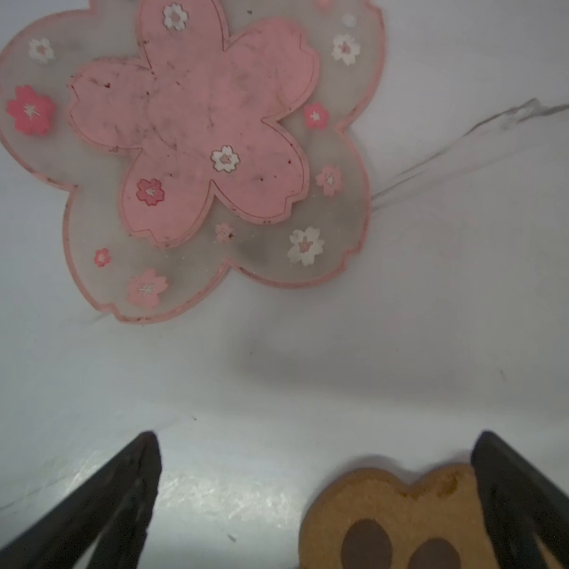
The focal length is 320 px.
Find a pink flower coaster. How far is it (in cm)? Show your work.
Pixel: (181, 109)
Endpoints: (18, 161), (362, 161)
Size in pixels = 362 − 18 = 344 px
Real size ≈ 13.8 cm
Distance = focal length × real size ÷ size in pixels = 320 × 13.8 ÷ 344 = 12.8 cm
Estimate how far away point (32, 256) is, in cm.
12.7
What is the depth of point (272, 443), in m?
0.13
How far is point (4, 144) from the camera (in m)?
0.13
